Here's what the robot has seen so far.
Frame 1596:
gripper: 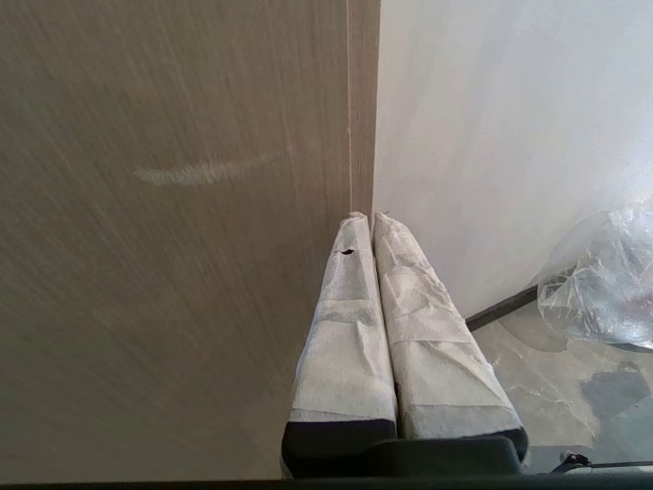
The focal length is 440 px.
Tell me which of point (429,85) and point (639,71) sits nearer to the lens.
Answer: point (429,85)
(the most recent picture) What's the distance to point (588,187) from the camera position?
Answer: 612 millimetres
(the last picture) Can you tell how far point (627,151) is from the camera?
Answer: 583 millimetres
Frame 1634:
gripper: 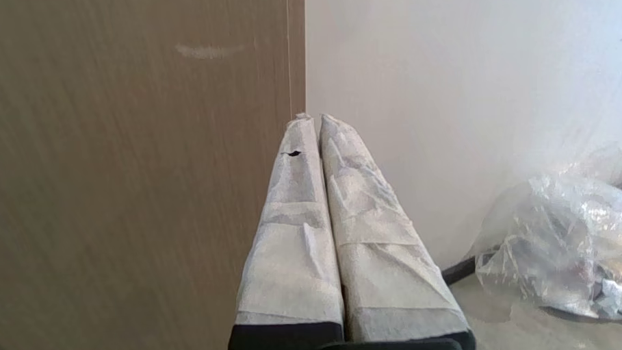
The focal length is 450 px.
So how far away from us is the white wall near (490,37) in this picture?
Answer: 536 millimetres
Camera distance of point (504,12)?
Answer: 521 millimetres
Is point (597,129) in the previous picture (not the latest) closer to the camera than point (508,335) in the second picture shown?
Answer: yes
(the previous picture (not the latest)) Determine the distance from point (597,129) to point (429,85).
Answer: 281 millimetres
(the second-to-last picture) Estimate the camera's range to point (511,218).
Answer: 575 millimetres
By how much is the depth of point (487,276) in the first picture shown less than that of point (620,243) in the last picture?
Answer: 105 millimetres
